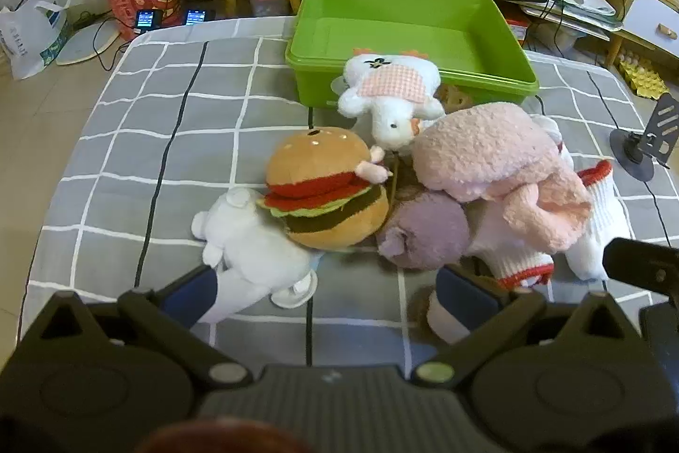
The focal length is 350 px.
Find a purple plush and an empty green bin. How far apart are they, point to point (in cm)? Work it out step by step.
Purple plush: at (422, 230), depth ≈ 20.8 cm
Empty green bin: at (408, 23), depth ≈ 44.4 cm
Difference in the image plane ≈ 25.9 cm
Depth difference = 44.4 − 20.8 = 23.6 cm
Total distance = √(difference in the image plane² + depth difference²) = √(25.9² + 23.6²) = 35.0 cm
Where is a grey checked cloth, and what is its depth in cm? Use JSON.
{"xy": [144, 127], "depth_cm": 32.5}
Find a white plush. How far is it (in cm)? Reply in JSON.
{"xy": [248, 240], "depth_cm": 21.6}
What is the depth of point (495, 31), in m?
0.38
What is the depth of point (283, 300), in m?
0.23
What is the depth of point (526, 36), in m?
0.89
